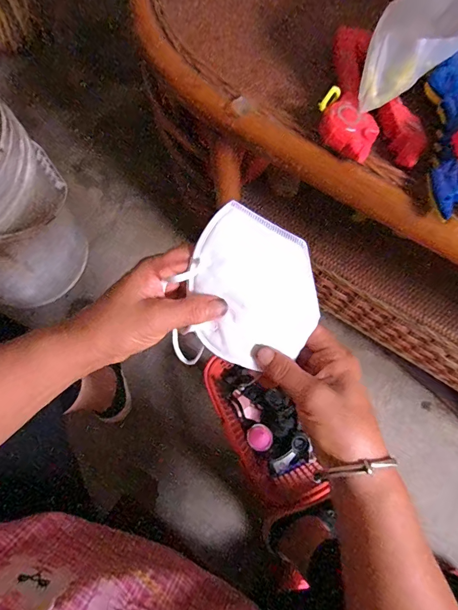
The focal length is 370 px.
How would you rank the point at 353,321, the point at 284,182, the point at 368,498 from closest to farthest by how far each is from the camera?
the point at 368,498 < the point at 284,182 < the point at 353,321

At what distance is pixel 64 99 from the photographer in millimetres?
896

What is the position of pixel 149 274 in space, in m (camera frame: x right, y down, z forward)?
(-0.061, -0.023, 0.278)

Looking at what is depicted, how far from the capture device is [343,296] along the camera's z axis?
0.59 m

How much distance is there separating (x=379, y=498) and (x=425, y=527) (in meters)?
0.59

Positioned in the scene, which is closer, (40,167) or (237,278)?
(237,278)

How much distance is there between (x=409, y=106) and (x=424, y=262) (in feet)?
0.75

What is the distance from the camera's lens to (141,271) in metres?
0.28

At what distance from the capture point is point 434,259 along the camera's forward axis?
19.13 inches

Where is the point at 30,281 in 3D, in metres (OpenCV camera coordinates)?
(-0.384, -0.045, 0.705)

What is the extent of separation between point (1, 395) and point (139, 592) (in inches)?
7.13

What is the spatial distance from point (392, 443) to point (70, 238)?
783 mm

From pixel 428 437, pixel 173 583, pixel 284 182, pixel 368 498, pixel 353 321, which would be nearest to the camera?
pixel 368 498

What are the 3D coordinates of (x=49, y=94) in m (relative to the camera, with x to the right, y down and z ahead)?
(-0.439, -0.517, 0.894)

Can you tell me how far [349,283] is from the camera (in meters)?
0.55

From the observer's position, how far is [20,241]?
592 mm

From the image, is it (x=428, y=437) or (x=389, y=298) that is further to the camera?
(x=428, y=437)

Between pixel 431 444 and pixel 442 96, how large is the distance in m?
0.66

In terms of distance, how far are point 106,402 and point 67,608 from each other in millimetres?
465

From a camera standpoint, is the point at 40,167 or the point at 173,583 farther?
the point at 40,167

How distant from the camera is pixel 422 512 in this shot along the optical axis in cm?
70.3

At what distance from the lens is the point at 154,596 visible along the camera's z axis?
0.921 ft

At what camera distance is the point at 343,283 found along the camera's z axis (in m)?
0.55
